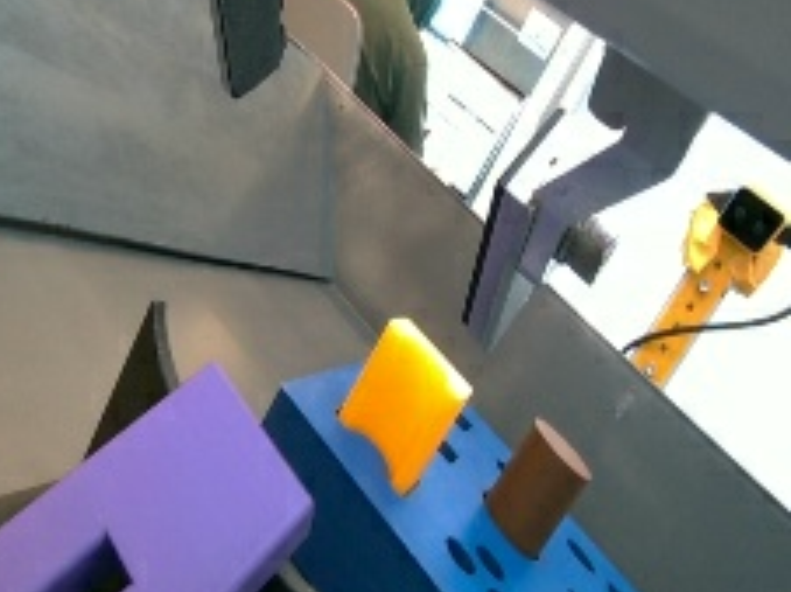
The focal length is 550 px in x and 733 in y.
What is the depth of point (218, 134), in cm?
49.2
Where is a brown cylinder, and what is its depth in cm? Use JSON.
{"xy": [547, 474], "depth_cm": 31.8}
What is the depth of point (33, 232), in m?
0.333
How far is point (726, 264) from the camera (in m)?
0.530
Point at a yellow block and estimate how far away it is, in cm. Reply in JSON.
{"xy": [407, 397], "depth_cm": 29.6}
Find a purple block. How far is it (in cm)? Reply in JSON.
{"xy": [194, 502], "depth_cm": 16.1}
